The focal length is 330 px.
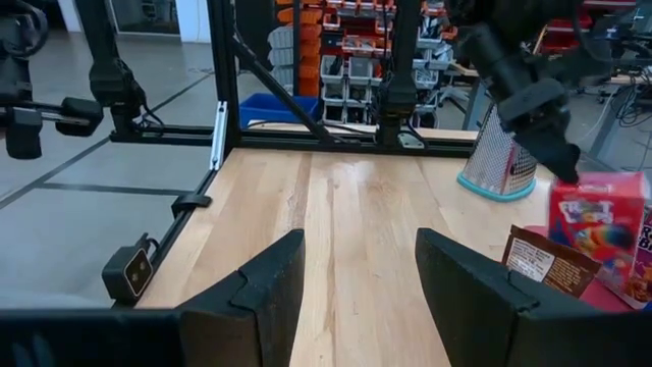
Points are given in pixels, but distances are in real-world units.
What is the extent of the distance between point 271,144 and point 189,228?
31.9 cm

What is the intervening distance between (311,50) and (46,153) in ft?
7.161

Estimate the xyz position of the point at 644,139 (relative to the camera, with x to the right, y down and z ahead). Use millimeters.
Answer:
(3168, -460, 3250)

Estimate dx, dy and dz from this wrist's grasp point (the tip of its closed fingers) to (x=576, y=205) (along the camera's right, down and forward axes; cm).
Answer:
(25.8, 0.3, 24.2)

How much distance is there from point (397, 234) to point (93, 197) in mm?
2162

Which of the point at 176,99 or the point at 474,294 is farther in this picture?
the point at 176,99

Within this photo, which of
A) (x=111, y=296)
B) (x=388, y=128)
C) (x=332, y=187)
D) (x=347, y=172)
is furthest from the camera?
(x=388, y=128)

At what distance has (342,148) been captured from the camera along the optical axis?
76.9cm

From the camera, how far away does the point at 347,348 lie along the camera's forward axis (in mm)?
347

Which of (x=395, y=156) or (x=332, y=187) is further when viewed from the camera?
(x=395, y=156)

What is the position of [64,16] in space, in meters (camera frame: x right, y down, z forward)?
(-4.581, -2.941, 5.683)

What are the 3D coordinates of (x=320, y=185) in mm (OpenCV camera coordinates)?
(-13, 0, 639)

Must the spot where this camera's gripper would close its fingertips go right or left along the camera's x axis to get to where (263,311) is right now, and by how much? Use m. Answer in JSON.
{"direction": "left", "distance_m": 0.022}

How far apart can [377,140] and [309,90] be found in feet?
7.075

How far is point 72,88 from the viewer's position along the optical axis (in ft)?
11.729

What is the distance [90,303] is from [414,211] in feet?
2.430

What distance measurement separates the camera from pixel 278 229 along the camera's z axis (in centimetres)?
51.2

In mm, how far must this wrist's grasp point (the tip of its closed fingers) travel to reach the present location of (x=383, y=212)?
467

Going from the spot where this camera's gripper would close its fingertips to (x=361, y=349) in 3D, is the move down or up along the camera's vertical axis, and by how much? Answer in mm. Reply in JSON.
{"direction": "down", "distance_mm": 155}

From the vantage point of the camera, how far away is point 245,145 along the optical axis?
76.4cm

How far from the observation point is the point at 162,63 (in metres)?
4.755

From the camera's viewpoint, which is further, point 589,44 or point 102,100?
point 102,100

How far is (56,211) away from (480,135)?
224.8 cm

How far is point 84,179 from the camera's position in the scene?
7.166 feet

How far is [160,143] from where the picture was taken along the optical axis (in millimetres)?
766

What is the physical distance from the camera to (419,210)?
579 millimetres

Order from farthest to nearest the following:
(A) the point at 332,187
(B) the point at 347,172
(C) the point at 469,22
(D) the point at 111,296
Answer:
(B) the point at 347,172, (A) the point at 332,187, (C) the point at 469,22, (D) the point at 111,296
